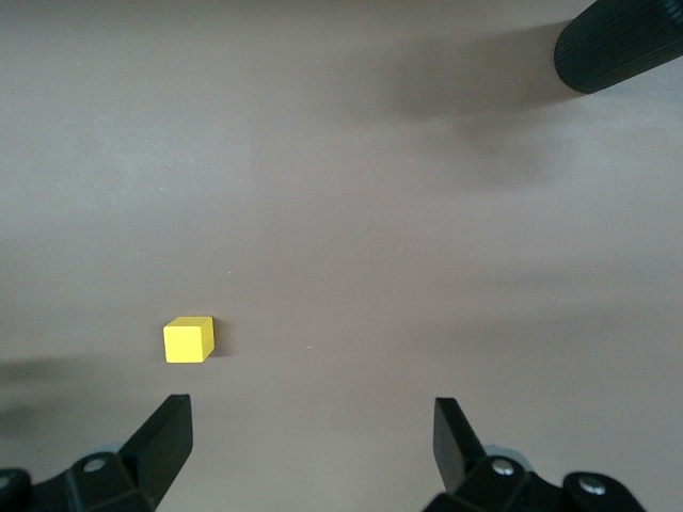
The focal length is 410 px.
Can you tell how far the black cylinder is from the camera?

39.5 cm

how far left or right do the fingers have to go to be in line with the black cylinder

27.7 cm right

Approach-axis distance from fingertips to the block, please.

36.0 cm

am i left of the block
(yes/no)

no

